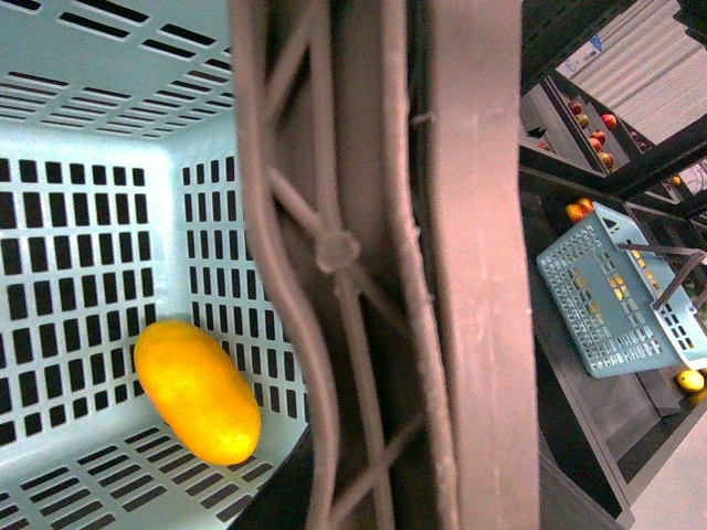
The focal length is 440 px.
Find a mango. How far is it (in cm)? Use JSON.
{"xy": [197, 392], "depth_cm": 27.2}
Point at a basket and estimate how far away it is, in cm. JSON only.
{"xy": [66, 221], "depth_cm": 27.9}
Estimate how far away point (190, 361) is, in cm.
28.0
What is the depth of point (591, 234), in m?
1.099
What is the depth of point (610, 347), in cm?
104.9
